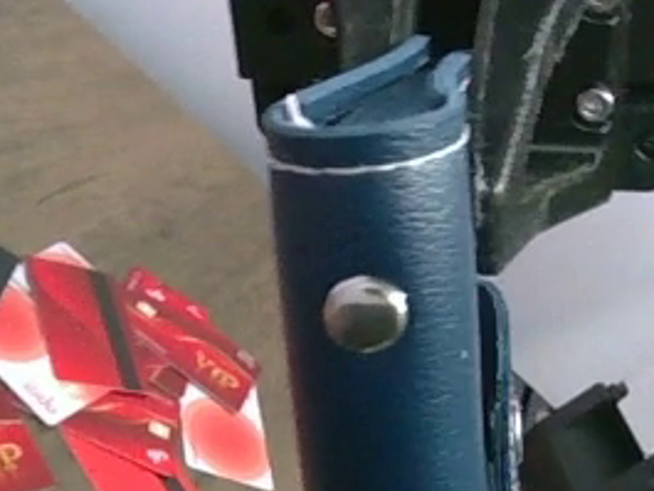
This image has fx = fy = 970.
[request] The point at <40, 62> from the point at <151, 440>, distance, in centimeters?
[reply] 32.4 cm
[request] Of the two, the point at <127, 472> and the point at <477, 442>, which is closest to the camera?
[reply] the point at <477, 442>
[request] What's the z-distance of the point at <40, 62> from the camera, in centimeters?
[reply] 68.9 cm
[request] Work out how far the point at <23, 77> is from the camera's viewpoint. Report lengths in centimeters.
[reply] 65.7 cm
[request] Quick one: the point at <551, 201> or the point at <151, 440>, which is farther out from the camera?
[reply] the point at <151, 440>
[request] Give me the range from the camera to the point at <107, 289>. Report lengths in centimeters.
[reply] 54.6 cm
